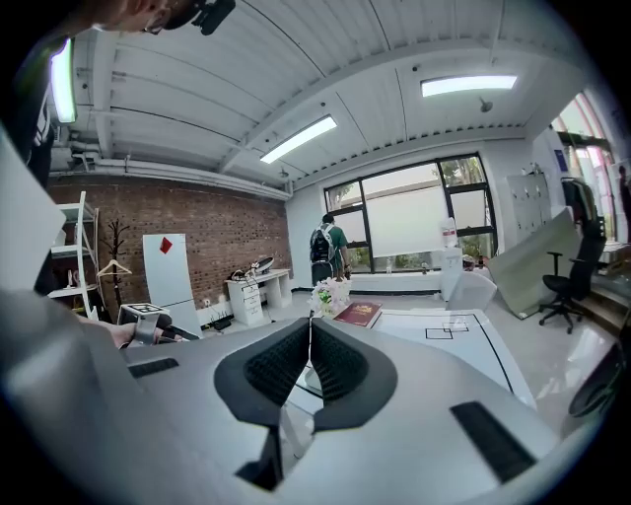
Query: Quick check: how far is pixel <222, 269> from pixel <318, 300>?
Options: 2.57 meters | 4.06 meters
Result: 2.57 meters
Query: Please compare pixel <222, 269> and pixel <198, 294> and say which is nearer to the camera.
Options: pixel <222, 269> | pixel <198, 294>
Result: pixel <198, 294>
Query: Pixel <435, 307> or pixel <345, 197>, farther from camera?
Options: pixel <345, 197> | pixel <435, 307>
Result: pixel <345, 197>
Query: camera to pixel <318, 300> distance pls
Options: 1.49 meters | 0.68 meters
Result: 0.68 meters
Query: Not the pixel distance, the real one: how far is pixel <435, 307> from pixel <179, 192>?
Options: 2.88 meters | 1.78 meters | 7.61 meters | 4.68 meters
Result: 4.68 meters
Query: Estimate how far pixel <198, 294> lies from pixel <262, 129> in the physical scene.
Options: 2.74 meters | 8.16 meters | 4.73 meters
Result: 2.74 meters
Query: Of the two, pixel <179, 192> and pixel <262, 129>, which one is farther back?
Options: pixel <179, 192> | pixel <262, 129>
Result: pixel <179, 192>
